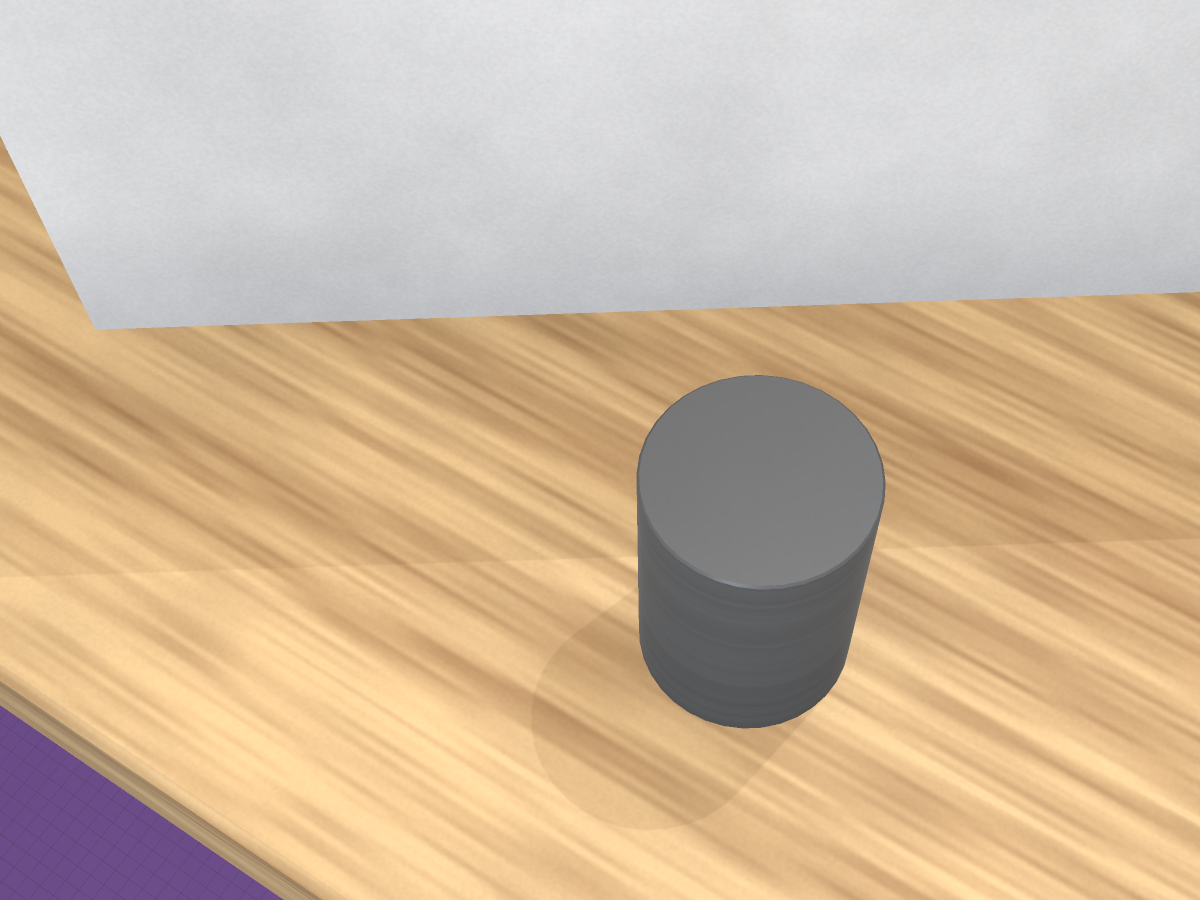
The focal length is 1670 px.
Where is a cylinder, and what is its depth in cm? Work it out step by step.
Location: (753, 546)
Opposite edges: (638, 551), (871, 551)
Size in pixels = 871 - 638 = 233 px
Real size: about 3.4 cm
Distance = focal length * real size / size in pixels = 1670 * 3.4 / 233 = 24.4 cm
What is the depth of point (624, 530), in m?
0.293
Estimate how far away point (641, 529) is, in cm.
24.2
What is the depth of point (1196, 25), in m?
0.257
